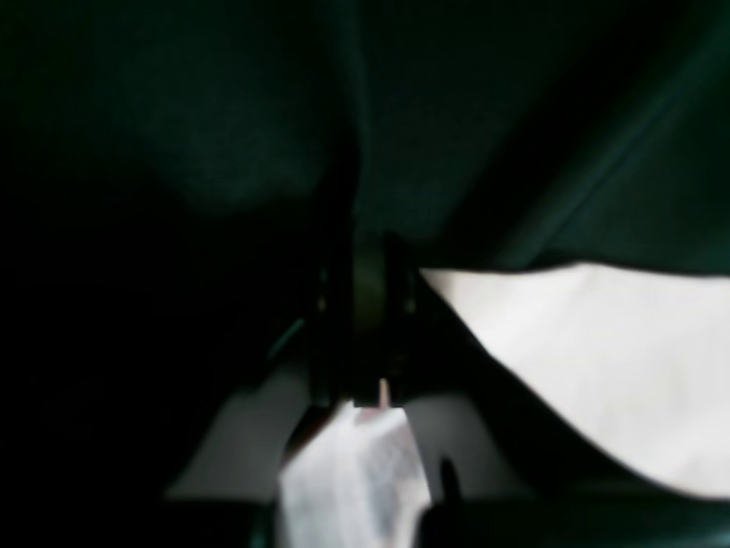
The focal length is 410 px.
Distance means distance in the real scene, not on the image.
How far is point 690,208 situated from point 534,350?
6.2 centimetres

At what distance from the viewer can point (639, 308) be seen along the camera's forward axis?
134mm

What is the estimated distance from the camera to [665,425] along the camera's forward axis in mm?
145

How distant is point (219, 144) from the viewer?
0.354ft

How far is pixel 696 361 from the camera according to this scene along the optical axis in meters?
0.140

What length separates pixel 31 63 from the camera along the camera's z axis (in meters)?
0.100

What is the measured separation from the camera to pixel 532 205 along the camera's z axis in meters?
0.118

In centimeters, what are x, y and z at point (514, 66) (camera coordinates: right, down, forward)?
(4.0, -5.6, 11.3)

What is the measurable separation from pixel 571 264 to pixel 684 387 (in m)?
0.065

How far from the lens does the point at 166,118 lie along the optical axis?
105 mm

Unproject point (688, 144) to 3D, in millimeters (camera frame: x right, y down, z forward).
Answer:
(94, -37, 121)

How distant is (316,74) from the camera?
0.107 m

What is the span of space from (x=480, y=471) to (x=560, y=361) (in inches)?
3.40

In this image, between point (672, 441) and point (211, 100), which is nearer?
point (211, 100)

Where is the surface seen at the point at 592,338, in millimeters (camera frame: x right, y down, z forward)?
(74, 21, 137)

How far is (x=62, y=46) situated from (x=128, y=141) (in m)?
0.027

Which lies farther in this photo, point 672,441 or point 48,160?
point 672,441

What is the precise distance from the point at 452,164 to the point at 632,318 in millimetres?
79

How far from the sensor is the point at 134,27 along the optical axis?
0.329 feet

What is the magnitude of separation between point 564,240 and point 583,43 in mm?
53
